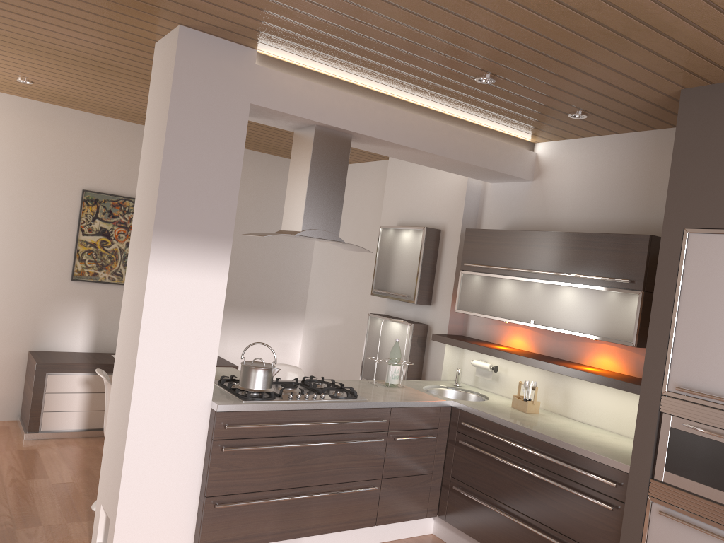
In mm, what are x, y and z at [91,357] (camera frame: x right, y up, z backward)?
(-2321, -737, -5381)

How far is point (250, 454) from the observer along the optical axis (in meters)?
3.25

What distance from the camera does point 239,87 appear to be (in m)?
3.14

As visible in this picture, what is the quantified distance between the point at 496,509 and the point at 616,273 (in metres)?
1.50

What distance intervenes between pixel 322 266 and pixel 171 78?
12.4 feet

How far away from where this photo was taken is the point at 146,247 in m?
3.03

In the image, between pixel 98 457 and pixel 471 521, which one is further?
pixel 98 457

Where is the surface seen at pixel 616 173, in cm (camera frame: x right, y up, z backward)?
(156, 60, -385)

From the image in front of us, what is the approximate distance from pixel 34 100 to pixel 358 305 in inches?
130

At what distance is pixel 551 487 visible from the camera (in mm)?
3344

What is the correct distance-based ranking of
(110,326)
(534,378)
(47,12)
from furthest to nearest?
(110,326)
(534,378)
(47,12)

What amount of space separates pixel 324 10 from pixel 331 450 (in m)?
2.29

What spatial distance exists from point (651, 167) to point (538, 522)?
2114 millimetres

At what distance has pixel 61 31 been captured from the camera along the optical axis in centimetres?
329

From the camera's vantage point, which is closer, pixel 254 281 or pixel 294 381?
pixel 294 381

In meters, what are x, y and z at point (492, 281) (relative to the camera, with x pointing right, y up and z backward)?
(0.87, -0.06, -4.19)

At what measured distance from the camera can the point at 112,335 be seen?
5.72 meters

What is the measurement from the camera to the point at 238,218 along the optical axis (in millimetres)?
6310

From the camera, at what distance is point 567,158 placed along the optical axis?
417 centimetres

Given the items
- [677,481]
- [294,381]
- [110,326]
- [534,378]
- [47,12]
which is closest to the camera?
[677,481]

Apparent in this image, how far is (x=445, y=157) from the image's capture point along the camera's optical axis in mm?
3933

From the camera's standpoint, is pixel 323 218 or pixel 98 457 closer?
pixel 323 218

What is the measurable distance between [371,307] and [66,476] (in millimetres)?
2690
